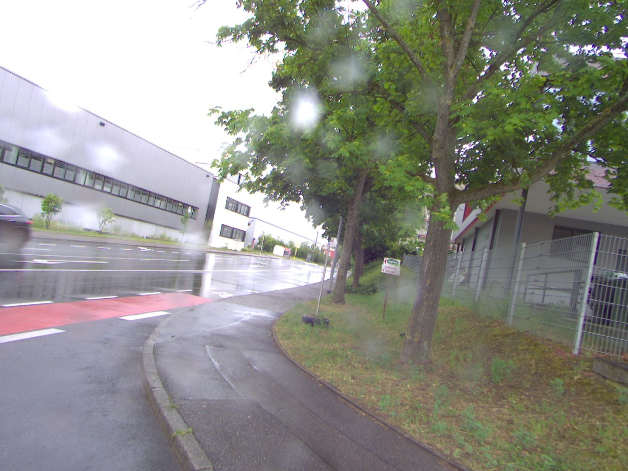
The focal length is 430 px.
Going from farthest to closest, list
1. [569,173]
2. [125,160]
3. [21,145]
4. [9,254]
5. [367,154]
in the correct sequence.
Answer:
1. [125,160]
2. [21,145]
3. [9,254]
4. [569,173]
5. [367,154]

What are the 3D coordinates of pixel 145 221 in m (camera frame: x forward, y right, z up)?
(42.27, -17.07, 1.36)

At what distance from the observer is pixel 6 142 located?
2820 cm

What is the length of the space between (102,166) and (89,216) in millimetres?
4241

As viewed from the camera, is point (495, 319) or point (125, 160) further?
point (125, 160)

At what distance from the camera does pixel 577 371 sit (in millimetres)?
4970

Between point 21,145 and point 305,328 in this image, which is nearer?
point 305,328

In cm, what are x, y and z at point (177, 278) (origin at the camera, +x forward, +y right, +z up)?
(1602, -521, -161)

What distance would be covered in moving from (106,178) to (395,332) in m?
34.4

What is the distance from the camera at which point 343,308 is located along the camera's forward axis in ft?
43.6

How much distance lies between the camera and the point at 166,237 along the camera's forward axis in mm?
41997

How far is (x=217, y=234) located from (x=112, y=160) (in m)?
21.6

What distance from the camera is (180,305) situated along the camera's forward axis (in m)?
10.4

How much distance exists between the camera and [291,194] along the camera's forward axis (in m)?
7.01

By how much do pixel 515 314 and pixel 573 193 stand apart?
7.32 ft

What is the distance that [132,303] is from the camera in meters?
9.39

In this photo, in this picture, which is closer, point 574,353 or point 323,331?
point 574,353

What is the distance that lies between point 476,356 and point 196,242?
143 ft

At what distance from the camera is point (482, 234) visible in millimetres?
22960

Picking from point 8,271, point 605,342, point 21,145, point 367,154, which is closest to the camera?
point 367,154

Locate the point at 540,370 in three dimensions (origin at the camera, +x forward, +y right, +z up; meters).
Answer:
(5.44, 2.83, -1.63)

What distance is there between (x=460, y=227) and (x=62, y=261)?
46.1ft

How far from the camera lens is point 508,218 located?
17901 millimetres
